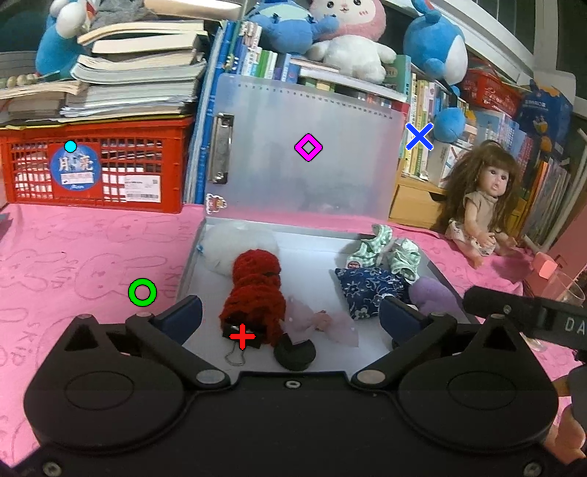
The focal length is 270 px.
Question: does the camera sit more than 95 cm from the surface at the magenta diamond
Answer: no

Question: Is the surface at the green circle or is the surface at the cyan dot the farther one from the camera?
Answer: the surface at the cyan dot

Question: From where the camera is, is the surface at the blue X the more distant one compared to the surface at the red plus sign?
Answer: yes

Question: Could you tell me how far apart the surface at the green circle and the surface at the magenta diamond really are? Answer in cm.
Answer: 31.4 cm

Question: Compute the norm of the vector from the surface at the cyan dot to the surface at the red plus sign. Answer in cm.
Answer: 38.7 cm

